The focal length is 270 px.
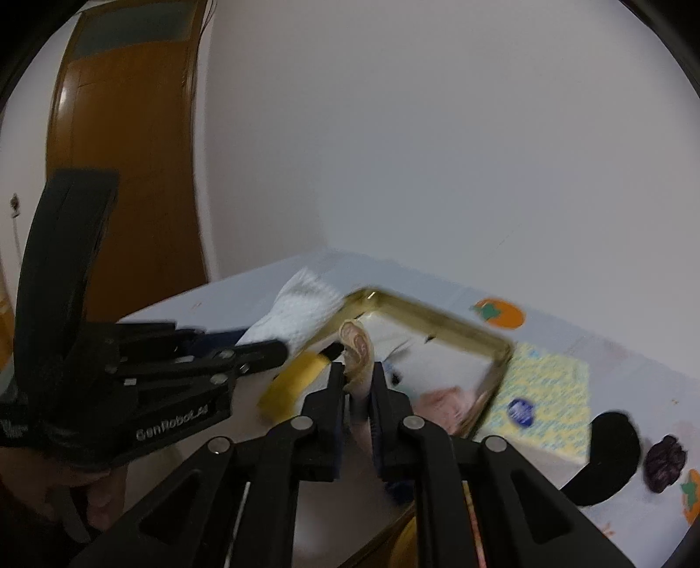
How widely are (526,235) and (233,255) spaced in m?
1.07

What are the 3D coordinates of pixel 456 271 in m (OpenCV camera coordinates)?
(0.179, -0.051, 0.444)

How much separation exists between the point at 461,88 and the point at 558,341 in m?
0.40

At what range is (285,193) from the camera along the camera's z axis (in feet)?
2.23

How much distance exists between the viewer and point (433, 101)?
339mm

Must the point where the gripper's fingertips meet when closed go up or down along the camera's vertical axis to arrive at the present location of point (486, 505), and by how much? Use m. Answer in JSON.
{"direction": "down", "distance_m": 0.018}

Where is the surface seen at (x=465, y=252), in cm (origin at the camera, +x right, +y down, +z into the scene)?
(18.5, -8.0, 41.7)

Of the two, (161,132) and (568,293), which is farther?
(161,132)

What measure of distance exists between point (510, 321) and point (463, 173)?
238 millimetres

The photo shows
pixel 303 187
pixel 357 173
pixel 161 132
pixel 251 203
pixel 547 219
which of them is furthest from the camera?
pixel 161 132

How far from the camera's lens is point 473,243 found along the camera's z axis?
403 mm

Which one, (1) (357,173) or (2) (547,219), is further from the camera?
(1) (357,173)

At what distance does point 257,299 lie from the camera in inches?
16.60

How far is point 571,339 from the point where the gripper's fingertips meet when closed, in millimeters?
365

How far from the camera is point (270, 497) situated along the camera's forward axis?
4.9cm

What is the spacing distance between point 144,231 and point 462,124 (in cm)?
180.2

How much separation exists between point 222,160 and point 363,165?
0.75 metres

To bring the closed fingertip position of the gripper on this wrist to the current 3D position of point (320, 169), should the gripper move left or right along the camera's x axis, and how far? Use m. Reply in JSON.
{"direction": "left", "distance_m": 0.076}

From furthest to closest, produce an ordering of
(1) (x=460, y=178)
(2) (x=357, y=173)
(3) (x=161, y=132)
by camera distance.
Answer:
1. (3) (x=161, y=132)
2. (2) (x=357, y=173)
3. (1) (x=460, y=178)

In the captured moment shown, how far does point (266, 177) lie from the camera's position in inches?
28.27

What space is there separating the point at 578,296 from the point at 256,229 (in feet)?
2.92

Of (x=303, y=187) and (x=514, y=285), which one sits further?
(x=303, y=187)

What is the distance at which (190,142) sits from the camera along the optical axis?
126.3cm

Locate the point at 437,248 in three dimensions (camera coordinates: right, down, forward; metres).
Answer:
(0.147, -0.090, 0.451)

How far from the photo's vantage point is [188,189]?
1.42 m

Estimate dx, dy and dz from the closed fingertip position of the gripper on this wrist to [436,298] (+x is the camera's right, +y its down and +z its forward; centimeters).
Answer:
(12.9, -4.0, 28.2)

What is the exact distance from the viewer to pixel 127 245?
4.108 feet
